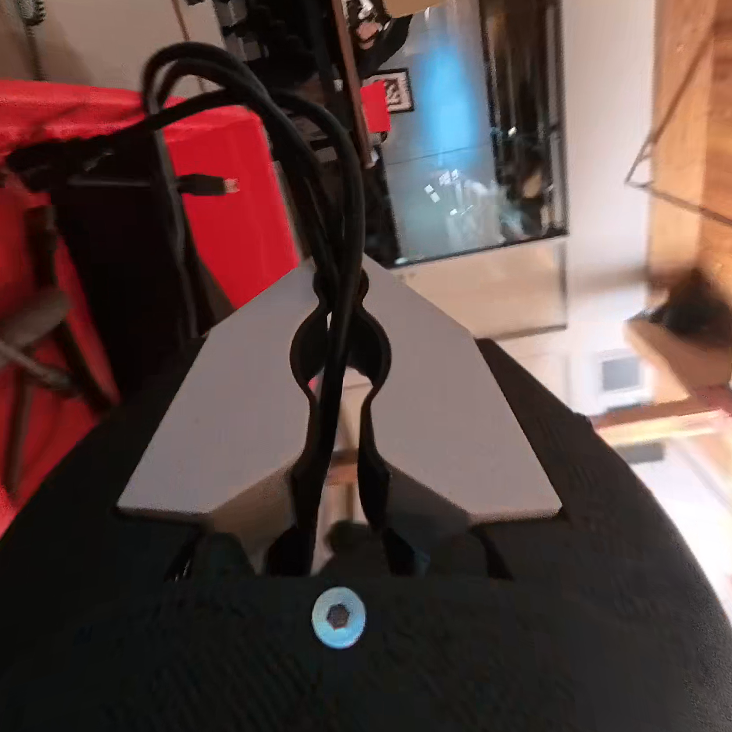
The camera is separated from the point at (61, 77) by 0.264 metres.
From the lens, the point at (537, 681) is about 0.052 metres away.
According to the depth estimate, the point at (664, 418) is 3.554 metres from the camera.
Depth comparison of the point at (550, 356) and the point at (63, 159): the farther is the point at (550, 356).
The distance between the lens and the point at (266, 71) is 1.988 metres.
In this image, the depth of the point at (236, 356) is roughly 0.092 metres.
